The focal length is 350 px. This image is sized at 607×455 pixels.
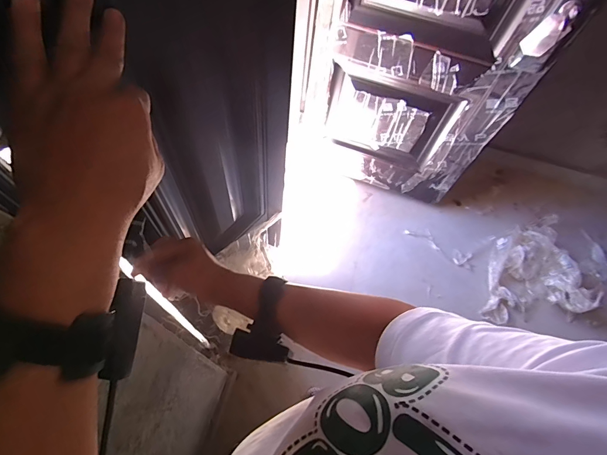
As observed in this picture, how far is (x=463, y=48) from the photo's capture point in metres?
1.089

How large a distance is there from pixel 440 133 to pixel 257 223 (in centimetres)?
96.9

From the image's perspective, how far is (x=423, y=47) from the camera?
1.129 metres

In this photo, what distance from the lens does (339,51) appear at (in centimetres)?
124.8

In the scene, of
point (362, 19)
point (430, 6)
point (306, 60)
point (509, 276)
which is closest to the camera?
point (430, 6)

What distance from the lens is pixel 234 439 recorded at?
124.6 centimetres

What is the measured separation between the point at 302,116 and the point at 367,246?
2.279 ft

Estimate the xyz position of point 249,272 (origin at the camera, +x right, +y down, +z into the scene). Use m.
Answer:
(-0.119, 0.098, 0.778)

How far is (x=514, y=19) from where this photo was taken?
38.48 inches

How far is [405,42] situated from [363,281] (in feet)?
3.363

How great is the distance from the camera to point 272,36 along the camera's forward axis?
42.9cm

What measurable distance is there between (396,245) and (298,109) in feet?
2.635

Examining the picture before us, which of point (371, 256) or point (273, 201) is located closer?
point (273, 201)

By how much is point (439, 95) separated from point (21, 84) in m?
1.294

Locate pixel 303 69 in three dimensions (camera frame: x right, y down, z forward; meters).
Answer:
(-0.001, -0.668, 1.497)

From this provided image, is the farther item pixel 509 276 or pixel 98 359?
pixel 509 276

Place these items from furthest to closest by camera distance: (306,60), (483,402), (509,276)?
(509,276) → (306,60) → (483,402)

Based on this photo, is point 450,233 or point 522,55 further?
point 450,233

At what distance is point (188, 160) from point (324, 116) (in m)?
1.198

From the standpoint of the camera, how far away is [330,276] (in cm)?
171.5

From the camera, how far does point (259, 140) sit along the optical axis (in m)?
0.571

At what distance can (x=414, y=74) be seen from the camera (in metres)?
1.226

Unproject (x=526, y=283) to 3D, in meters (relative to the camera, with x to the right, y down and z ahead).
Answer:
(1.013, 0.255, 1.654)
